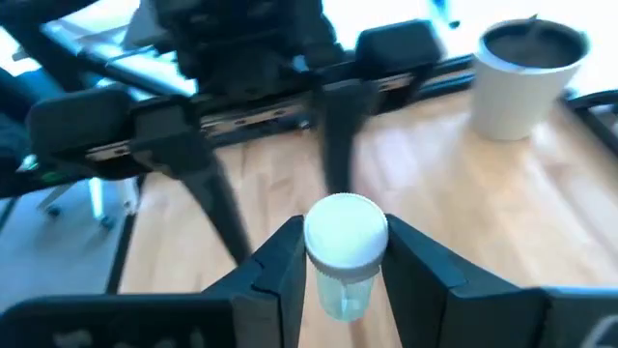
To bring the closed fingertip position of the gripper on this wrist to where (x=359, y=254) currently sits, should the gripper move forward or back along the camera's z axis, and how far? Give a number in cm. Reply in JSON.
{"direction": "back", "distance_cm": 2.1}

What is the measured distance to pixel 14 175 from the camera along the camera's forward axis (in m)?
0.574

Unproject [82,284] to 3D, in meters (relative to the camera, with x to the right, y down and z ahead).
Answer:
(-1.048, 0.496, 1.391)

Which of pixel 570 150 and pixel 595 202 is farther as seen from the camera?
pixel 570 150

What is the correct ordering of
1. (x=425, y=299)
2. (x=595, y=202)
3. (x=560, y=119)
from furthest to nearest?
(x=560, y=119) → (x=595, y=202) → (x=425, y=299)

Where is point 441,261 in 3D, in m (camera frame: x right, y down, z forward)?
(0.029, 0.020, 0.071)

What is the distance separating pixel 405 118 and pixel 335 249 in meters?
0.491

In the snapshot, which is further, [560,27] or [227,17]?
[560,27]

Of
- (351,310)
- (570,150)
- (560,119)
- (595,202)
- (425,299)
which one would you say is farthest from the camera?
(560,119)

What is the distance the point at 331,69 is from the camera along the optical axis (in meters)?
0.154

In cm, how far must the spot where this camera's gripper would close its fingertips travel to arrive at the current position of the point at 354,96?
7.3

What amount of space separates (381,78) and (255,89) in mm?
61

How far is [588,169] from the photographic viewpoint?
425 mm

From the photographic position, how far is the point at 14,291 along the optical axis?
1.432 meters

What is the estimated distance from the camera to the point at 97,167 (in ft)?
0.452

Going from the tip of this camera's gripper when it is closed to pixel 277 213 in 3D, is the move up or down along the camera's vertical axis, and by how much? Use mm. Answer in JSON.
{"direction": "down", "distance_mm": 40}

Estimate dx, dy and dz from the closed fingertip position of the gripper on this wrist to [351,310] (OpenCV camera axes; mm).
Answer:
(4, 35, 14)

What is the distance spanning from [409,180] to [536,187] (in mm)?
167

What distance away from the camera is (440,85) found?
1.836ft

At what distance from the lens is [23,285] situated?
144.2 cm

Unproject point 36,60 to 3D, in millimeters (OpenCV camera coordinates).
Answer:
(-367, -150, 406)

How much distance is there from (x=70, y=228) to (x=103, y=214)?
0.192m

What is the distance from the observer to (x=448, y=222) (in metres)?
0.416

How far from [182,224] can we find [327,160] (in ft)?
1.286

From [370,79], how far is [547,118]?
477mm

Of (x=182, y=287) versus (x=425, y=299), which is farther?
(x=182, y=287)

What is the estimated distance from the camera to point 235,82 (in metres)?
0.143
